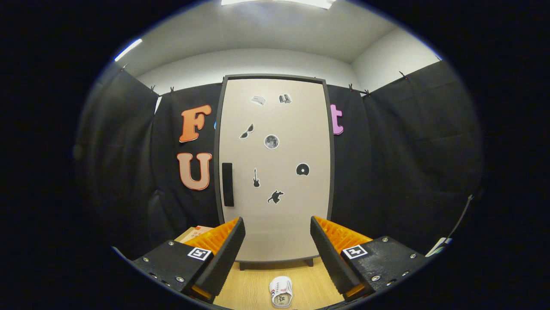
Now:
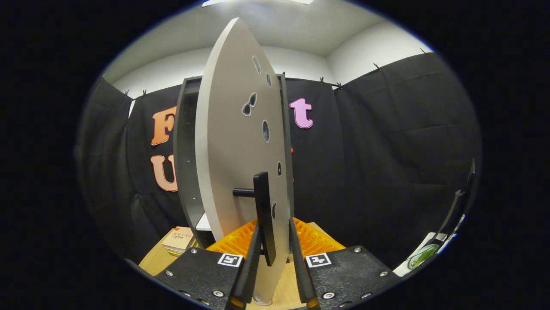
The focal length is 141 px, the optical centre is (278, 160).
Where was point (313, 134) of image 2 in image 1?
[343, 140]
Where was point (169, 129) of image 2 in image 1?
[199, 127]
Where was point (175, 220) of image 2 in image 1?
[196, 219]
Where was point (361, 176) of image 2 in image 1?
[387, 183]
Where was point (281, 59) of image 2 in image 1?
[307, 64]
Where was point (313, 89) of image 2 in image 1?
[343, 96]
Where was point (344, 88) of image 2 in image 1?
[372, 95]
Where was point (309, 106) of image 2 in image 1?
[340, 113]
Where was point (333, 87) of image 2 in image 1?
[361, 94]
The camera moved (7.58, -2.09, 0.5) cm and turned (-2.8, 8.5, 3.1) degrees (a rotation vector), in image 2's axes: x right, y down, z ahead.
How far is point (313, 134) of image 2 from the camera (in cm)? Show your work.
Match in image 1: (343, 140)
Lens distortion: too large to triangulate
Depth ≈ 107.3 cm
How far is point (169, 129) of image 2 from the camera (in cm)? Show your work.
Match in image 1: (199, 127)
Lens distortion: too large to triangulate
Depth ≈ 78.8 cm
